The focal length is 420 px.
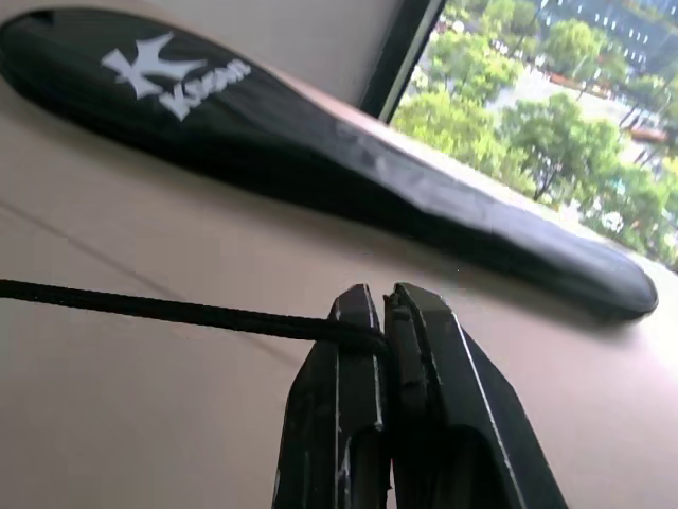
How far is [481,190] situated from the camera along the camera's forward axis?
1.438 ft

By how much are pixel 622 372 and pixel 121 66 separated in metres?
0.520

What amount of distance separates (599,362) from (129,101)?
456mm

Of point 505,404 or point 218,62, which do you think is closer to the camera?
point 505,404

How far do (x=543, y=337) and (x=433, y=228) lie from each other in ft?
0.441

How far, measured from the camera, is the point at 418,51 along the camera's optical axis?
39.95 inches

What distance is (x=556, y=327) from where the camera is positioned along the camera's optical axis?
1.234ft

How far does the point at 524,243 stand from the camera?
390 millimetres

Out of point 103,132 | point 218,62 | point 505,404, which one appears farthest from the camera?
point 218,62

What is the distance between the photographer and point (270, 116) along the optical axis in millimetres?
379

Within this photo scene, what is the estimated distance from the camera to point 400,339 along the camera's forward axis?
72mm

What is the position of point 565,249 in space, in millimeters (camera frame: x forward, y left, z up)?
(407, -230, 4)

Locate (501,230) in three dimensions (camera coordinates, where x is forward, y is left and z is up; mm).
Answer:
(389, -159, 22)

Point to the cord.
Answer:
[160, 310]

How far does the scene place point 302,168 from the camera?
353 millimetres

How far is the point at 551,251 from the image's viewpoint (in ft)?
1.298

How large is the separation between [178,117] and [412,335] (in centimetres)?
32.4

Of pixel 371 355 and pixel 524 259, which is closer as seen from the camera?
pixel 371 355
